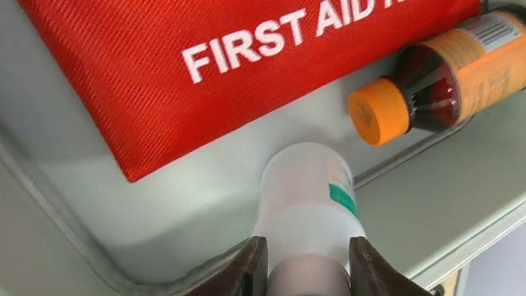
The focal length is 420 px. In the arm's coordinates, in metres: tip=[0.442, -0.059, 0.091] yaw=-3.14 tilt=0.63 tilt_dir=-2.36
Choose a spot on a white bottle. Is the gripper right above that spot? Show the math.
White bottle: pixel (309, 224)
Where the gripper would land: (308, 243)
Gap right in the picture ≈ 0.001 m
Gap up in the picture ≈ 0.007 m
Picture right, in the arm's axes = (cos(yaw), sin(yaw)) = (cos(-3.14), sin(-3.14)) = (-1.000, -0.002)
Picture up, in the arm's axes = (-sin(yaw), cos(yaw)) = (0.002, -1.000)
Move = gap right × picture right + gap up × picture up = 0.001 × (-1.000, -0.002) + 0.007 × (0.002, -1.000) = (-0.001, -0.007) m
Target = tip + move = (0.442, -0.059) + (-0.001, -0.007) = (0.441, -0.066) m
Length of the move = √((-0.001)² + (-0.007)²) = 0.007 m
Lined up (within 0.02 m)? 0.007 < 0.02, so yes
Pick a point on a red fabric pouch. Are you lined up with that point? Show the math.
Red fabric pouch: pixel (192, 43)
Where the gripper would land: (308, 243)
Gap right in the picture ≈ -0.022 m
Gap up in the picture ≈ 0.064 m
Picture right, in the arm's axes = (cos(yaw), sin(yaw)) = (cos(-3.14), sin(-3.14)) = (-1.000, -0.002)
Picture up, in the arm's axes = (-sin(yaw), cos(yaw)) = (0.002, -1.000)
Move = gap right × picture right + gap up × picture up = -0.022 × (-1.000, -0.002) + 0.064 × (0.002, -1.000) = (0.022, -0.064) m
Target = tip + move = (0.442, -0.059) + (0.022, -0.064) = (0.464, -0.123) m
Length of the move = √(0.022² + (-0.064)²) = 0.068 m
Lined up (within 0.02 m)? 0.068 ≥ 0.02, so no
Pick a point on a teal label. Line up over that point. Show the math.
Teal label: pixel (337, 193)
Where the gripper would land: (308, 243)
Gap right in the picture ≈ 0.021 m
Gap up in the picture ≈ 0.008 m
Picture right, in the arm's axes = (cos(yaw), sin(yaw)) = (cos(-3.14), sin(-3.14)) = (-1.000, -0.002)
Picture up, in the arm's axes = (-sin(yaw), cos(yaw)) = (0.002, -1.000)
Move = gap right × picture right + gap up × picture up = 0.021 × (-1.000, -0.002) + 0.008 × (0.002, -1.000) = (-0.021, -0.008) m
Target = tip + move = (0.442, -0.059) + (-0.021, -0.008) = (0.421, -0.067) m
Length of the move = √((-0.021)² + (-0.008)²) = 0.022 m
Lined up before the move (within 0.02 m)? 0.022 ≥ 0.02, so no
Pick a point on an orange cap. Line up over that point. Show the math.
Orange cap: pixel (378, 106)
Where the gripper would land: (308, 243)
Gap right in the picture ≈ 0.053 m
Gap up in the picture ≈ 0.035 m
Picture right, in the arm's axes = (cos(yaw), sin(yaw)) = (cos(-3.14), sin(-3.14)) = (-1.000, -0.002)
Picture up, in the arm's axes = (-sin(yaw), cos(yaw)) = (0.002, -1.000)
Move = gap right × picture right + gap up × picture up = 0.053 × (-1.000, -0.002) + 0.035 × (0.002, -1.000) = (-0.053, -0.035) m
Target = tip + move = (0.442, -0.059) + (-0.053, -0.035) = (0.389, -0.094) m
Length of the move = √((-0.053)² + (-0.035)²) = 0.064 m
Lined up before the move (within 0.02 m)? 0.064 ≥ 0.02, so no
